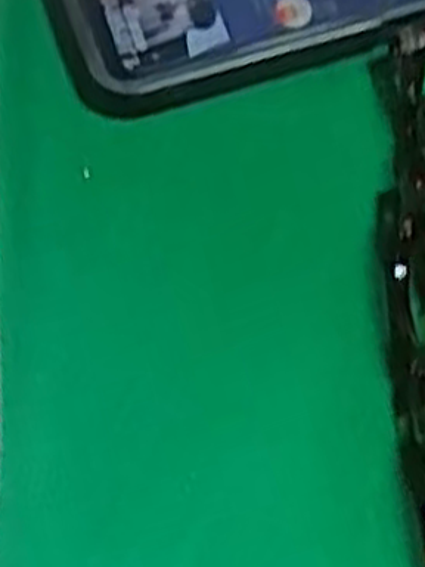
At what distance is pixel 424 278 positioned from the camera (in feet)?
0.963

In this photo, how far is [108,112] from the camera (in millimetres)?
318

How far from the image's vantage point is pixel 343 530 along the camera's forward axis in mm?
269

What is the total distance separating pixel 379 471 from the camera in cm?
27.5

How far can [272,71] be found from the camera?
1.064ft

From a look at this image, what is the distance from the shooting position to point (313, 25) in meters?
0.325

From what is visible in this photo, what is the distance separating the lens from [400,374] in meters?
0.284

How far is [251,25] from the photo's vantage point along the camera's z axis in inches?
12.66

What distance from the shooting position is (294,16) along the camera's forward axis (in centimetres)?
32.4
